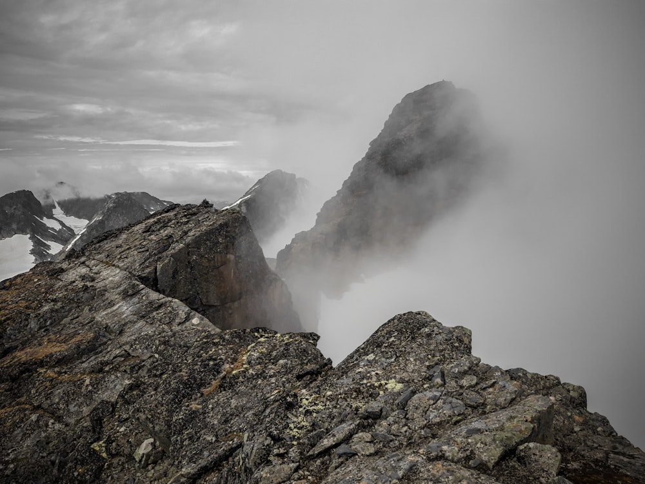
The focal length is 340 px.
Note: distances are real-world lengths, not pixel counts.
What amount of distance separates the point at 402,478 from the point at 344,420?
3.57 m

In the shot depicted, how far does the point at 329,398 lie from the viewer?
13773 mm

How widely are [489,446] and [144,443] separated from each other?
14.1 m

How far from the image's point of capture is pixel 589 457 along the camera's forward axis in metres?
11.0

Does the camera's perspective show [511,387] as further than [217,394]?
No

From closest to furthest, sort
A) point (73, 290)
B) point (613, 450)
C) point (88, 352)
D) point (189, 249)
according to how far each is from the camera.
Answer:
point (613, 450), point (88, 352), point (73, 290), point (189, 249)

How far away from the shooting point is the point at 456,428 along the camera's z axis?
1124 cm

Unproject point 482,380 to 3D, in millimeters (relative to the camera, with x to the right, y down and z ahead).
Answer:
(6600, 5697, 13938)

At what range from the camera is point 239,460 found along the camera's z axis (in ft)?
41.3

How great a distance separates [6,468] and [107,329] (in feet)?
26.2

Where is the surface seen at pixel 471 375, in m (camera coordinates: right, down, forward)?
(6.27, 5.59, 14.21)

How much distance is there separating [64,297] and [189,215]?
13372mm

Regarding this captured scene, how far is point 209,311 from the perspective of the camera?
3130 centimetres

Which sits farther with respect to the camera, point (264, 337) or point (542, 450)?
point (264, 337)

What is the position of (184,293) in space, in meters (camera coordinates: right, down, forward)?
(-11.68, 4.35, 28.72)

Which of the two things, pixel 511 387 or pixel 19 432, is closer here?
pixel 511 387

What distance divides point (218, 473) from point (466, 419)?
9342 mm

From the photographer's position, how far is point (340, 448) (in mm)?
11477

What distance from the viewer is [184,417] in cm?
1514

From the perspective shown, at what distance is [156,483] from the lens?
13.6 m

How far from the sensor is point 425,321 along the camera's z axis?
59.3 feet

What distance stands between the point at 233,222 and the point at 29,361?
60.8 ft

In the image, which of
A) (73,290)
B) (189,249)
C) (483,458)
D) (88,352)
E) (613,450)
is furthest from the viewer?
(189,249)
